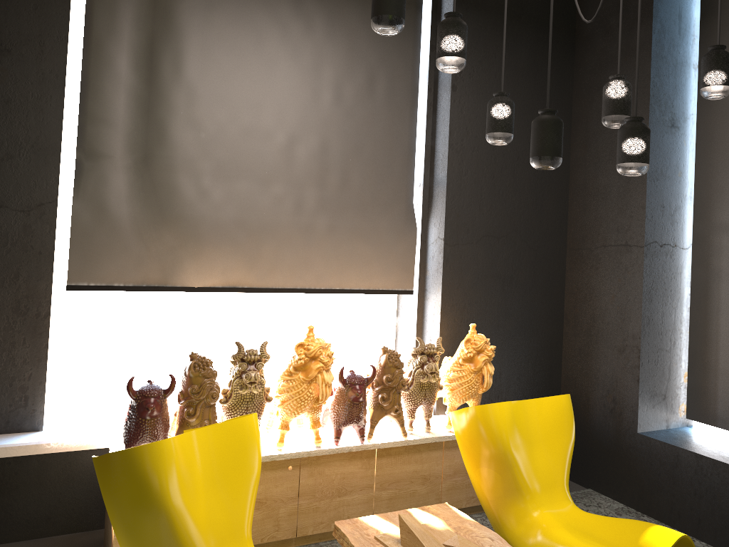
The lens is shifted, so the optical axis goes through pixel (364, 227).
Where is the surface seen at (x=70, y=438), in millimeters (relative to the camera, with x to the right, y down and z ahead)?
(-1506, 1076, 3221)

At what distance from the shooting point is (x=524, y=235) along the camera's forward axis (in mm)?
4532

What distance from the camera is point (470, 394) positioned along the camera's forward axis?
3.75 meters

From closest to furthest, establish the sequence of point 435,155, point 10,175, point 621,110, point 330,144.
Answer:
point 621,110 → point 10,175 → point 330,144 → point 435,155

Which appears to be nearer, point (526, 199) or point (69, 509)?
point (69, 509)

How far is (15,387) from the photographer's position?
10.7 feet

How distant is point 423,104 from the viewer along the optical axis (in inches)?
175

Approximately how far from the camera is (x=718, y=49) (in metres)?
2.81

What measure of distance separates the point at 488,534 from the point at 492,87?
2.84 meters

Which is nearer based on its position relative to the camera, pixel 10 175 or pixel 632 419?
pixel 10 175

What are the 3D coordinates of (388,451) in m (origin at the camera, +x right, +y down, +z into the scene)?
(0.14, 1.26, 3.57)

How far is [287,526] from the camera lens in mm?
3291

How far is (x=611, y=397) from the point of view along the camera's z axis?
168 inches

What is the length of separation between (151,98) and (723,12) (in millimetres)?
3707

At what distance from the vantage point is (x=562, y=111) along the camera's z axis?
4706 mm

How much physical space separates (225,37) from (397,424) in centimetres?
248

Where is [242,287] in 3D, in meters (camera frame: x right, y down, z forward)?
(-0.74, 0.36, 3.82)

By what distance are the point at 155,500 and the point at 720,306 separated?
3.60 m

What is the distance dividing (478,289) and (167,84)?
2.40 meters

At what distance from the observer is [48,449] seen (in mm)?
3161

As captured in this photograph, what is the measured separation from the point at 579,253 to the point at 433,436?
181cm

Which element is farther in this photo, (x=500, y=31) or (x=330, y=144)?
(x=500, y=31)

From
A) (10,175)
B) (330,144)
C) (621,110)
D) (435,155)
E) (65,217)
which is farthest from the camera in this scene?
(435,155)
